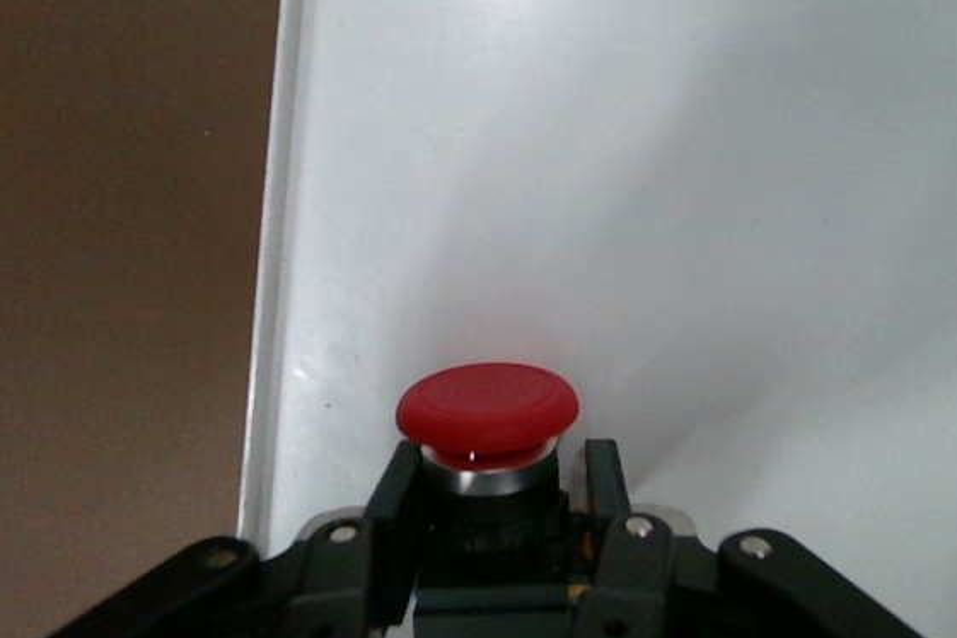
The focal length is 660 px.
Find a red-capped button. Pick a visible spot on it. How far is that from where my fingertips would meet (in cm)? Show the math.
Where the fingertips would meet: at (506, 475), depth: about 16.4 cm
Red-capped button: at (483, 415), depth: about 13.8 cm
Forward = object depth - fingertip depth = 13.8 - 16.4 = -2.6 cm
Right of the fingertips: about -0.3 cm
Down from the fingertips: about -2.2 cm
Total distance = sqrt(forward^2 + right^2 + down^2) = sqrt((-2.6)^2 + (-0.3)^2 + (-2.2)^2) = 3.4 cm
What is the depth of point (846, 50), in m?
0.175
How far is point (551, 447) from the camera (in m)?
0.144
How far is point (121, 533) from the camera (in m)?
0.314
